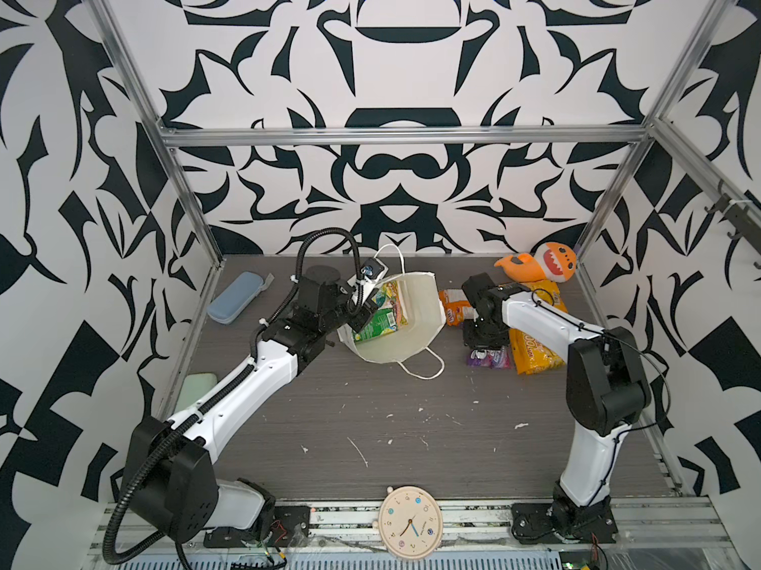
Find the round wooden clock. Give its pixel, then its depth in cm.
(405, 511), 74.9 cm
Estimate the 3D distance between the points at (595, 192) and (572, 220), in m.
0.103
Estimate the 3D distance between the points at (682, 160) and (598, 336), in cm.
55.9
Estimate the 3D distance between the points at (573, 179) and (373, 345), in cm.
72.8
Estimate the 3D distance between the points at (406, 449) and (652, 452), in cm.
56.0
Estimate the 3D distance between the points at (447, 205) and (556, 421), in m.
0.651
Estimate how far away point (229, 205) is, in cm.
113.0
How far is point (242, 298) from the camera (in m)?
1.089
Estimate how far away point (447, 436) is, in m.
0.872
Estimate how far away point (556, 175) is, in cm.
106.6
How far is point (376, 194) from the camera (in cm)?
110.9
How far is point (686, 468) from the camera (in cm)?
84.7
